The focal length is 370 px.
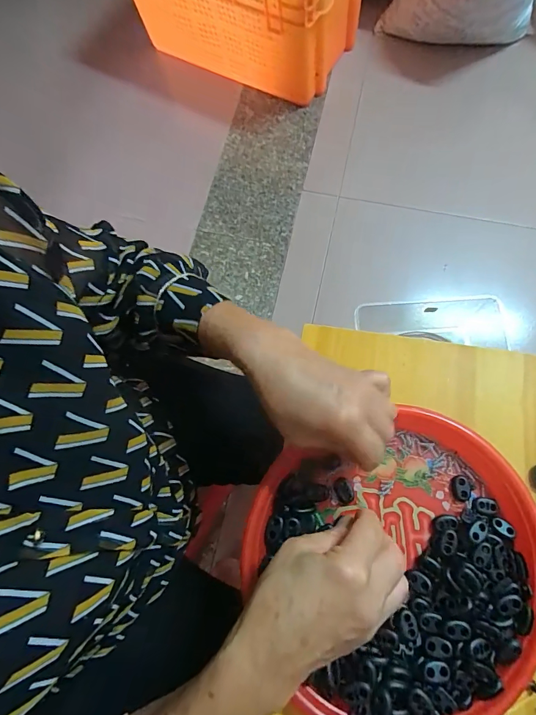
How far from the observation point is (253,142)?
1083mm

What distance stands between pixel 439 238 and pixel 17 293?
1140 millimetres

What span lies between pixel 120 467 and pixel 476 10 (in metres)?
1.42

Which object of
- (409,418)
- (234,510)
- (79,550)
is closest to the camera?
(79,550)

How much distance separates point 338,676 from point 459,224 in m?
1.10

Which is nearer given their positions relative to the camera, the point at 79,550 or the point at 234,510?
the point at 79,550

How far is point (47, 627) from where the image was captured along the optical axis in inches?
8.56

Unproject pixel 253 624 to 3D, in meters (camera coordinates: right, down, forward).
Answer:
(-0.005, 0.155, 0.218)

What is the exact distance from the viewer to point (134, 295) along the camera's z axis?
0.32 metres

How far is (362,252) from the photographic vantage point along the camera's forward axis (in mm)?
1209

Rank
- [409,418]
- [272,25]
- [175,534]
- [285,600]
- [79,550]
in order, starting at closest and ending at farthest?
[285,600], [79,550], [409,418], [175,534], [272,25]

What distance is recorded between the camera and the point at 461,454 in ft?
1.01

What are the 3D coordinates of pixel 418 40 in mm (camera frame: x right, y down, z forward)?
(497, -1013, 1139)

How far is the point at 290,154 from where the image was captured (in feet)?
3.51

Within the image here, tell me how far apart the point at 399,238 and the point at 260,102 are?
59.5cm

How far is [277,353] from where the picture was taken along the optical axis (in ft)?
0.89

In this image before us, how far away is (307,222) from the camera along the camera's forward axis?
1009 millimetres

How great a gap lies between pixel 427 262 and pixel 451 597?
1.08m

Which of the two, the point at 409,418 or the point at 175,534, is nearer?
the point at 409,418

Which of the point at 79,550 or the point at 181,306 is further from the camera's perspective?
the point at 181,306

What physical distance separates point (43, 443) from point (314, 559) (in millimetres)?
174

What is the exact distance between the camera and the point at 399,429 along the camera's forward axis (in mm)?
326

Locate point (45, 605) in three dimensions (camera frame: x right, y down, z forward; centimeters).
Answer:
(-11.7, 13.5, 22.2)
